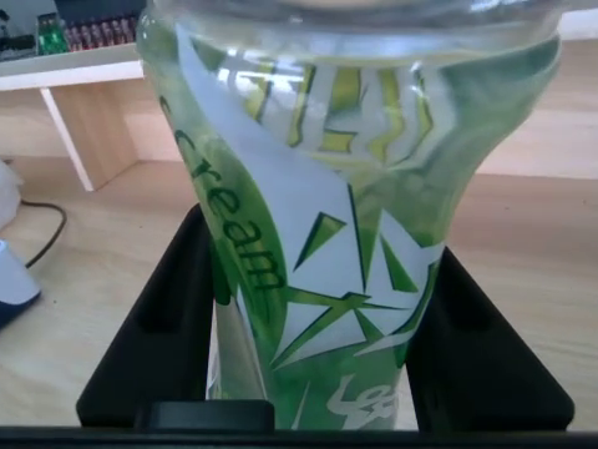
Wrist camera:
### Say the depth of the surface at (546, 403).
2.7 inches

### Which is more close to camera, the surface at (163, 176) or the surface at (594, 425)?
The surface at (594, 425)

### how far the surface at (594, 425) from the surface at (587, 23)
9.6 inches

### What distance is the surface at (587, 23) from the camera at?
10.7 inches

